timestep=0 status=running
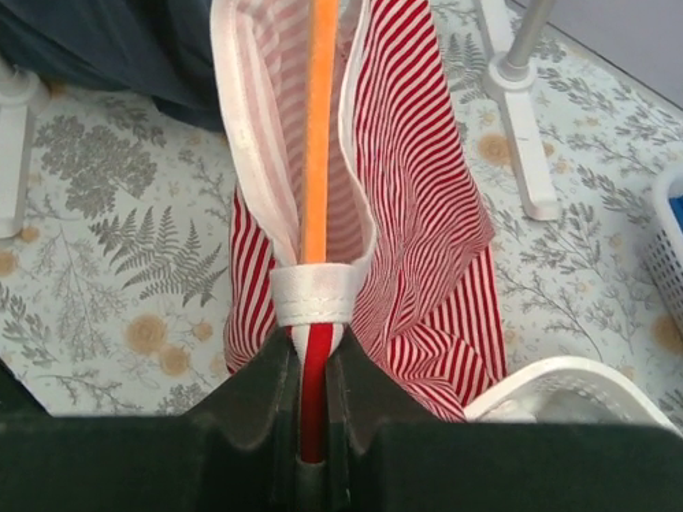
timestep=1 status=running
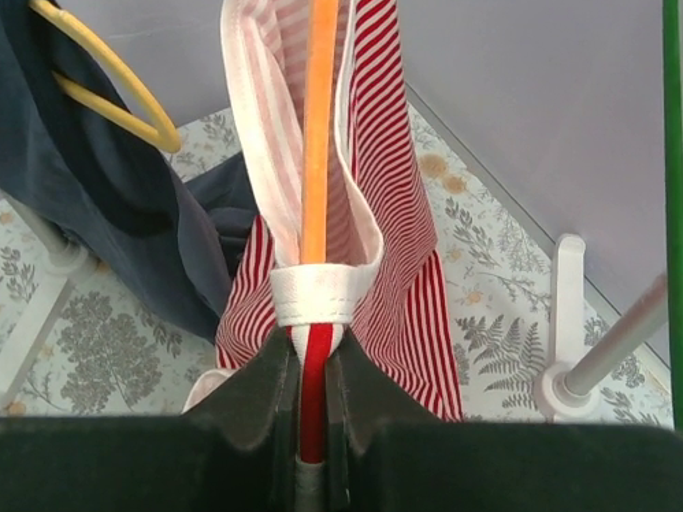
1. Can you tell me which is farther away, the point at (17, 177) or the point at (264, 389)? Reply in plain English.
Of the point at (17, 177) and the point at (264, 389), the more remote from the camera is the point at (17, 177).
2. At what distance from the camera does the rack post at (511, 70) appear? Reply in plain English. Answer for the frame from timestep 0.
The rack post at (511, 70) sits 61.0 centimetres from the camera.
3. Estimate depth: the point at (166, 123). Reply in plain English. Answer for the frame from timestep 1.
The range from the camera to the point at (166, 123) is 23.7 centimetres.
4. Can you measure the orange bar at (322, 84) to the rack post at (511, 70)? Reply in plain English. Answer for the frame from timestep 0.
The 3D distance between the orange bar at (322, 84) and the rack post at (511, 70) comes to 56.1 centimetres.
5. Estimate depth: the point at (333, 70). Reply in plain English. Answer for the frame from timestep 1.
The z-distance from the camera to the point at (333, 70) is 11.5 centimetres.
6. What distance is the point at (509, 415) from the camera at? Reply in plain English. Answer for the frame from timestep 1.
The z-distance from the camera to the point at (509, 415) is 55.0 centimetres.
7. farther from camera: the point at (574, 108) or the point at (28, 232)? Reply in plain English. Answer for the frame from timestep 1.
Seen from the camera, of the point at (574, 108) and the point at (28, 232) the further one is the point at (28, 232).
